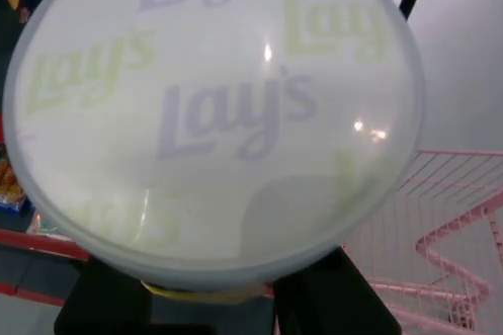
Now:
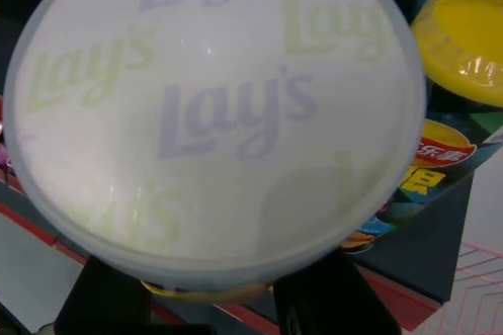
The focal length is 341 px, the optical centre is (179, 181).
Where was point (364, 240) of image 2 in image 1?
hidden
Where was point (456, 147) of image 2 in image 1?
out of view
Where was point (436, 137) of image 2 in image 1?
out of view
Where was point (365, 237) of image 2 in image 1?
hidden
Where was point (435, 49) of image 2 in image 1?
out of view
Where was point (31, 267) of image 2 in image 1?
out of view
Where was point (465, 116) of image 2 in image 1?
out of view
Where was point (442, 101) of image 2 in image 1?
out of view
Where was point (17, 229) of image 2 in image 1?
out of view
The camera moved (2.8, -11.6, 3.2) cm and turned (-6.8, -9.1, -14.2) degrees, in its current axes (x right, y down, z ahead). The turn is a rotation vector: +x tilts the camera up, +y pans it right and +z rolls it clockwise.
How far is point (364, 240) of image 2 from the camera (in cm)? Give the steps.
In image 1: hidden, so can't triangulate
Estimated depth ≈ 28.4 cm
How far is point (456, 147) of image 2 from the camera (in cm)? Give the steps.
In image 1: out of view, so can't triangulate
Estimated depth ≈ 17.2 cm
